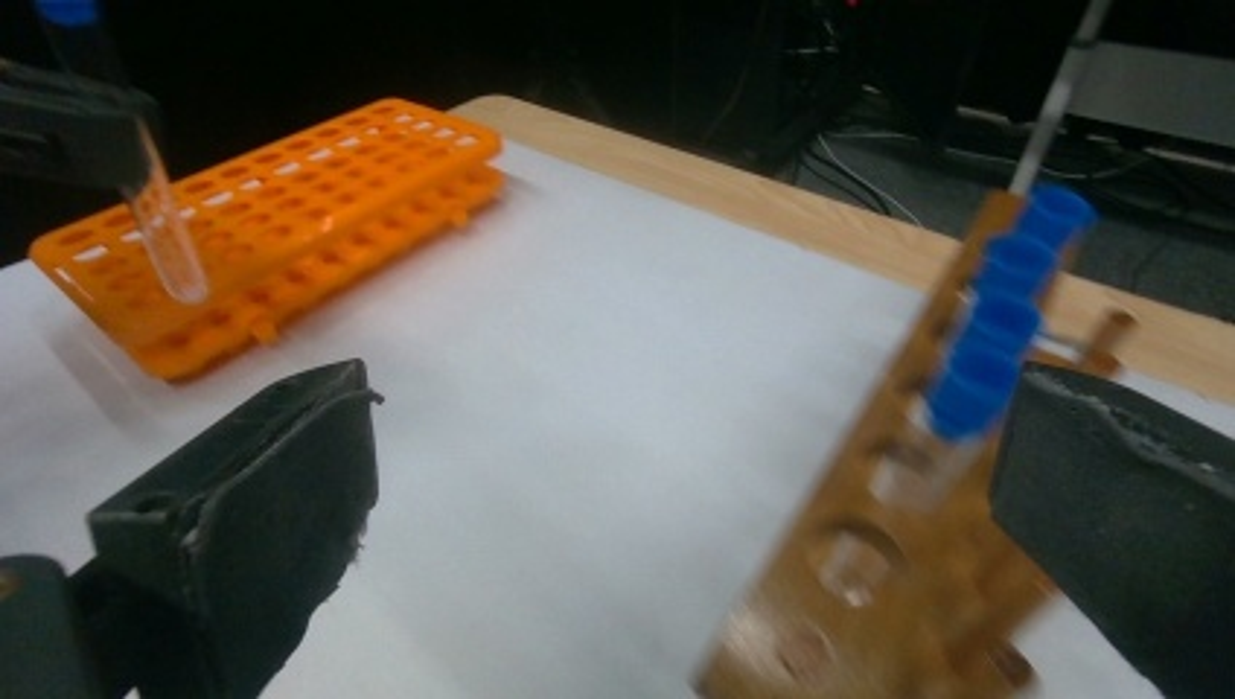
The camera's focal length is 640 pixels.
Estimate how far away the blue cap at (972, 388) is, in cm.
13.9
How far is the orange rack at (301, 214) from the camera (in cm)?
33.7
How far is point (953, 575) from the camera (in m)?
0.144
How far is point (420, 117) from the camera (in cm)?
43.9
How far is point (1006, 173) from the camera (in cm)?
168.2
